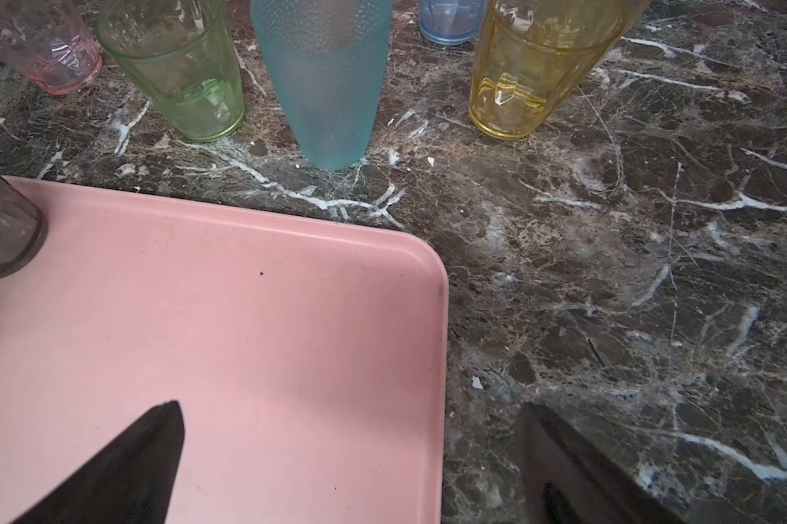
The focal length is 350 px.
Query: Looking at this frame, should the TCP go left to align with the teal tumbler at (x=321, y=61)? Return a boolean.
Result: True
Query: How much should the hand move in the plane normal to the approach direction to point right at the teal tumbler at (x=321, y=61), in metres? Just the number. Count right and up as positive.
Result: (-0.011, 0.078)
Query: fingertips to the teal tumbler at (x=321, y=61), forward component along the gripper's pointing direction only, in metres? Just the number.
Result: 0.140
